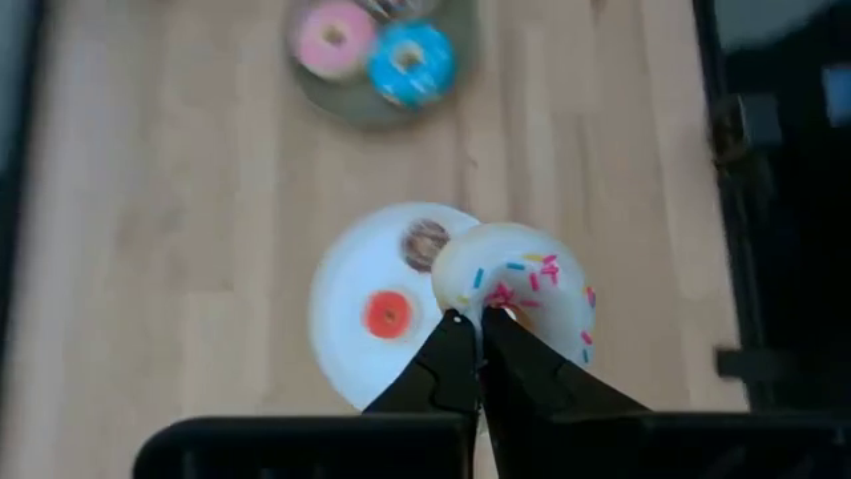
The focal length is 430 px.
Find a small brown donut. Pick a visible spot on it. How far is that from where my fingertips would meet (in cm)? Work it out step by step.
Where the fingertips would meet: pixel (468, 319), depth ~ 11.0 cm
Small brown donut: pixel (427, 237), depth ~ 39.7 cm
Ahead = object depth - fingertip depth = 39.7 - 11.0 = 28.7 cm
Right of the fingertips ~ -1.1 cm
Down from the fingertips ~ -2.5 cm
Total distance = sqrt(ahead**2 + right**2 + down**2) = sqrt(28.7**2 + (-1.1)**2 + (-2.5)**2) = 28.8 cm
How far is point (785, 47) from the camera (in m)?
0.394
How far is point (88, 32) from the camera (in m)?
0.496
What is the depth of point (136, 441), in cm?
42.0
